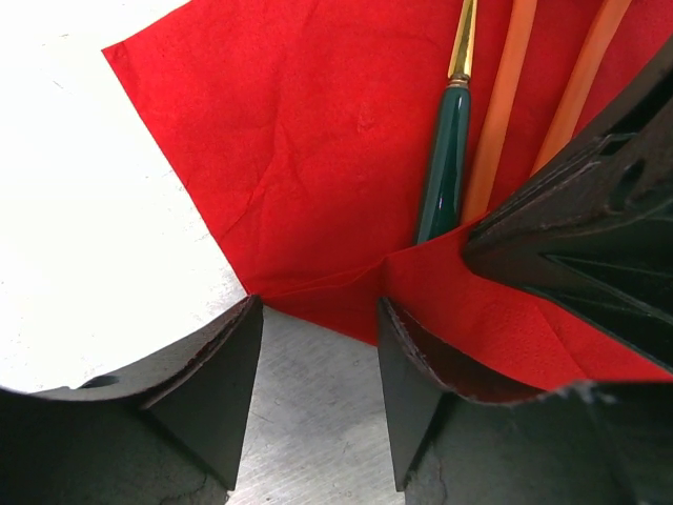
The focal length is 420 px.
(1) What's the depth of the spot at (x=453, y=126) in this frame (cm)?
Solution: 14.0 cm, roughly.
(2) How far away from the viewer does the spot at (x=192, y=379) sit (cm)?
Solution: That's 7.8 cm.
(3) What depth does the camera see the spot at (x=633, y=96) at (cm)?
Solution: The depth is 8.1 cm.
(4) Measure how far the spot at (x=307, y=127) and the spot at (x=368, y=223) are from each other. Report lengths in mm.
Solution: About 40 mm.
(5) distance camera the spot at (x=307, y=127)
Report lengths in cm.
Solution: 14.7 cm or so.
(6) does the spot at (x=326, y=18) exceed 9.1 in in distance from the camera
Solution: nope
